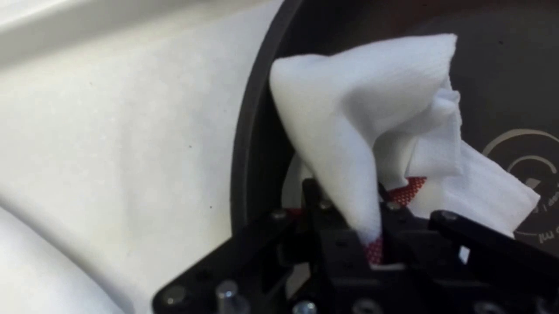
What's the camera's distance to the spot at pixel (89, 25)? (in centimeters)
18.5 cm
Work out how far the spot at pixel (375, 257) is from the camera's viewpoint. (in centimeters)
11.3 cm
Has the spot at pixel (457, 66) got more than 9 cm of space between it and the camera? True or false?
true
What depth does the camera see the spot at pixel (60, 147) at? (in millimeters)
192 mm
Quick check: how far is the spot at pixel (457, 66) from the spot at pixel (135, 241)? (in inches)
8.3 in
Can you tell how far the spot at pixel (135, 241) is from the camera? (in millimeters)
187 mm
